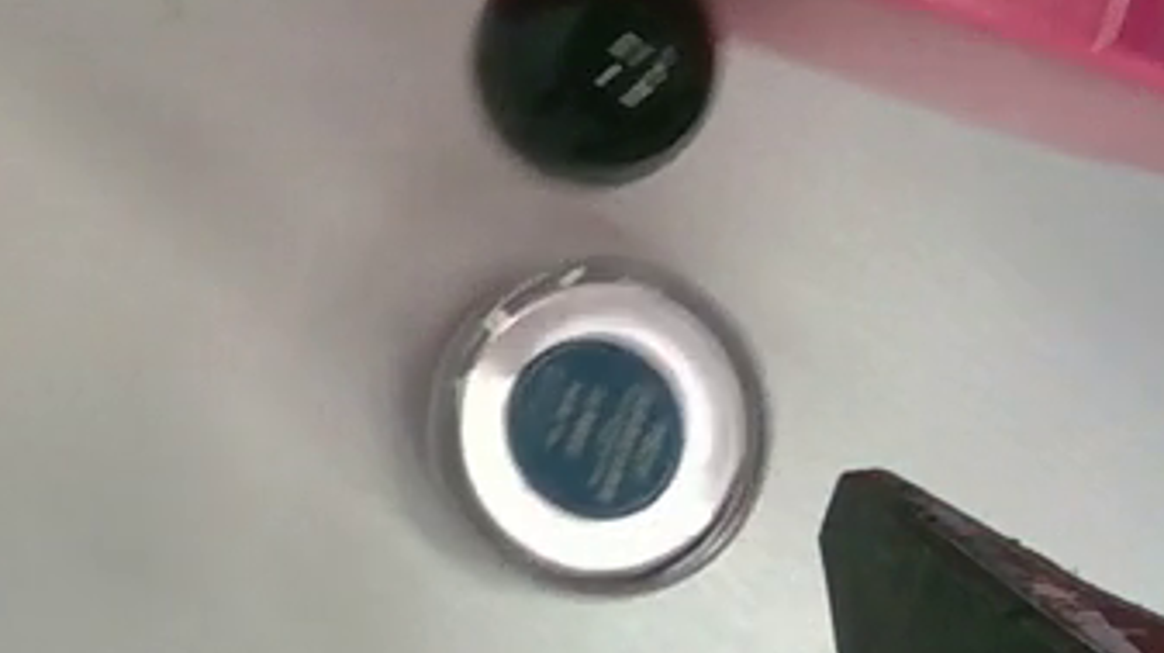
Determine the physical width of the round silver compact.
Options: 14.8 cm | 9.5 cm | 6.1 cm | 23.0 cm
6.1 cm
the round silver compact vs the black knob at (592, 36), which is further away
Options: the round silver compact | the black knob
the round silver compact
